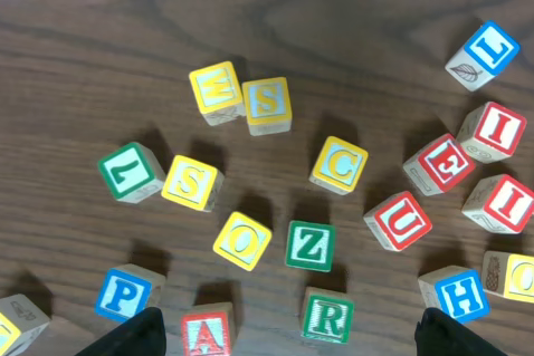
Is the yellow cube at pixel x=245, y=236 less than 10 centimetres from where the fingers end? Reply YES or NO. NO
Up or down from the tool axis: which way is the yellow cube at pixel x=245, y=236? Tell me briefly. You'd move down.
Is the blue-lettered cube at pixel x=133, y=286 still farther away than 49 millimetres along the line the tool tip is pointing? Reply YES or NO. YES
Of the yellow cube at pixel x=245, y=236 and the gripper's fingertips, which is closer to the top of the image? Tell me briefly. The yellow cube at pixel x=245, y=236 is closer to the top edge than the gripper's fingertips.
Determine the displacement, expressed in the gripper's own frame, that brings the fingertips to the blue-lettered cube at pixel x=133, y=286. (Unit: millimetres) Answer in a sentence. Move the gripper 98 millimetres left, 78 millimetres down and 112 millimetres forward.
